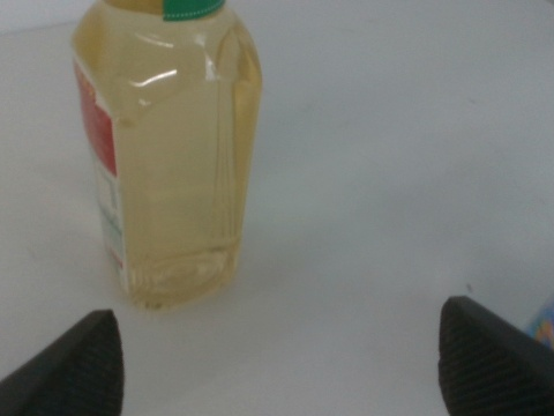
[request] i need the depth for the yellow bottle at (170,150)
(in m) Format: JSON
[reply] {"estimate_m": 0.191}
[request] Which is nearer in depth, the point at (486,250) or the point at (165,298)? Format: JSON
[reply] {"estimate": "point at (165,298)"}
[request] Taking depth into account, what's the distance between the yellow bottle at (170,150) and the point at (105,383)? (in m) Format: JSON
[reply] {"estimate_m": 0.102}
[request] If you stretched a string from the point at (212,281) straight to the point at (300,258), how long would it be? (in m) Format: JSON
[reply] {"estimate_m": 0.055}
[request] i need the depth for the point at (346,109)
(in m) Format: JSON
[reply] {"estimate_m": 0.407}
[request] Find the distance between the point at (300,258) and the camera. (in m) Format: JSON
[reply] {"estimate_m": 0.290}
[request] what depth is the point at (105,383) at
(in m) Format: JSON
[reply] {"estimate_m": 0.107}
